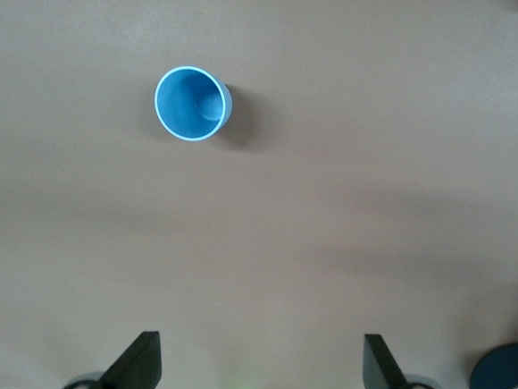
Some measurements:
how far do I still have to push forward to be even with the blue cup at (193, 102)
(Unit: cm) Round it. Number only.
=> 33
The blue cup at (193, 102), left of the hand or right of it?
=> left
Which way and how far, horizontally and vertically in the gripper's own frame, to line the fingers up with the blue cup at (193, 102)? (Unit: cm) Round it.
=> 11 to the left, 18 up
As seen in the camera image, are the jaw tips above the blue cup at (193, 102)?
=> no
